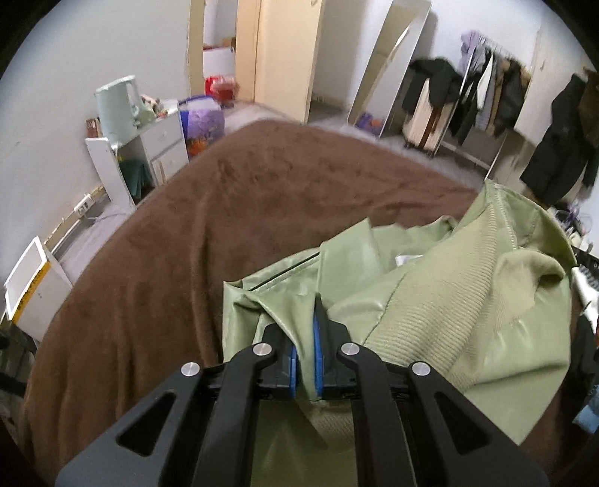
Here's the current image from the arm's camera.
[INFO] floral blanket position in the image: Not visible
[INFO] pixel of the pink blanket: No pink blanket in view
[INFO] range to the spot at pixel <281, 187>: 32.6 cm
